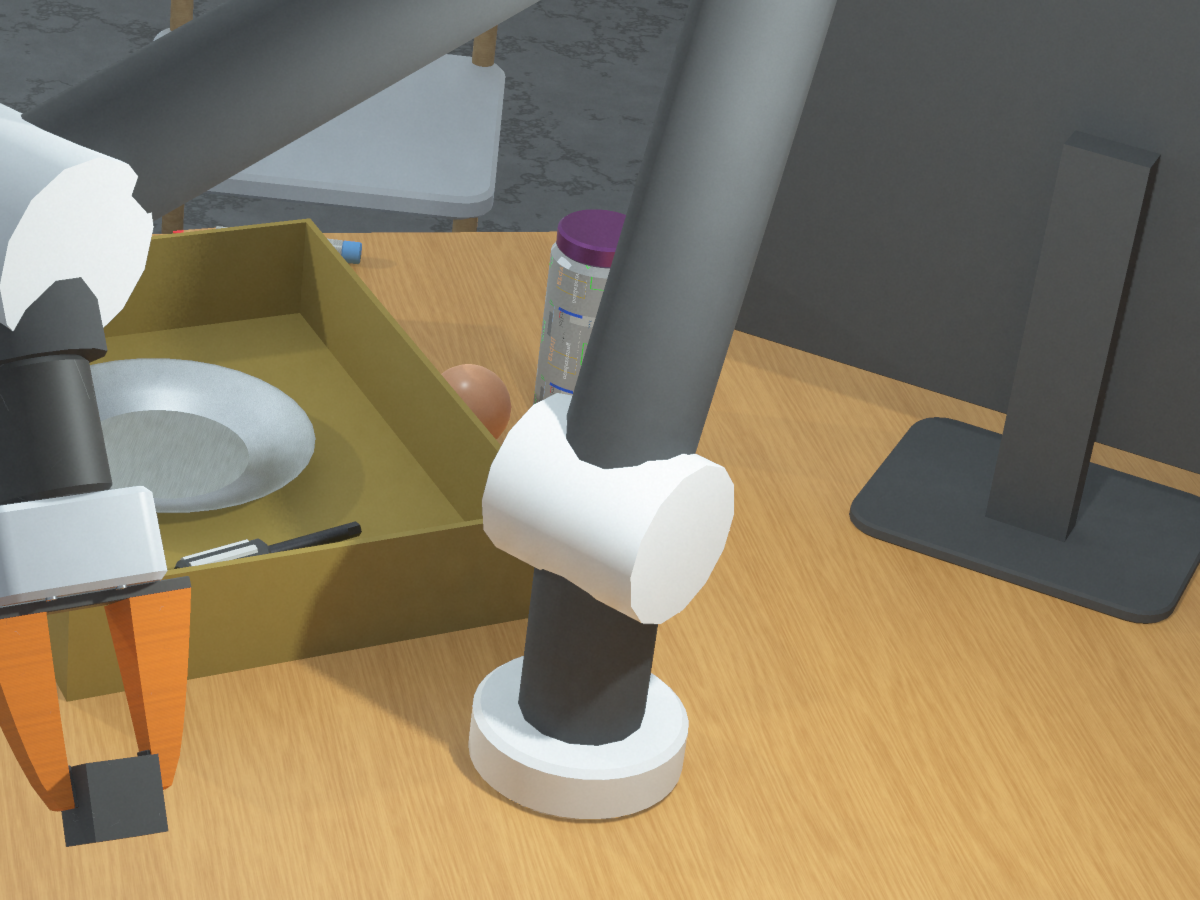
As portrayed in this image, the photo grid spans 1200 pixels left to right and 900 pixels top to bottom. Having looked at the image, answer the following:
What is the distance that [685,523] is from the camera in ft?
5.055

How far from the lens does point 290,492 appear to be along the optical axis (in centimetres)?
186.2

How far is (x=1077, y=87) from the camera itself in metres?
1.794

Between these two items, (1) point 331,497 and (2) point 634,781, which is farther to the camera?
(1) point 331,497

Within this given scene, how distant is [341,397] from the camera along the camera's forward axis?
197.4 centimetres

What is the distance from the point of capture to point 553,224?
4.346 metres

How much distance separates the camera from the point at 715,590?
5.987 ft

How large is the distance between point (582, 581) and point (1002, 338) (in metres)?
0.460

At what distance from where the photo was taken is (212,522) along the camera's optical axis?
1.821 metres

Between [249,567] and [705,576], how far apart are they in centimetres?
26.7

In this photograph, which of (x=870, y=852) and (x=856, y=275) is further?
(x=856, y=275)

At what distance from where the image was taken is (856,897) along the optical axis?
1.577 meters

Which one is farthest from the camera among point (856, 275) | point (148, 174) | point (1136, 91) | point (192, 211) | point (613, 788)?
point (192, 211)

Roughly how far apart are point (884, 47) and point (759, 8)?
0.392 m

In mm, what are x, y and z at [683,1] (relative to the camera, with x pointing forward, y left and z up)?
(5178, -148, 797)

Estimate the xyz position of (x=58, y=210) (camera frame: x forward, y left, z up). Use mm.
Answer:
(1283, 238, 105)

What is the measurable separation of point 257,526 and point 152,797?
53.4cm

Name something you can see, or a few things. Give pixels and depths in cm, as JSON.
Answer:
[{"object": "monitor", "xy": [1009, 277], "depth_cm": 186.8}, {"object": "plate", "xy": [198, 432], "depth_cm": 190.5}]
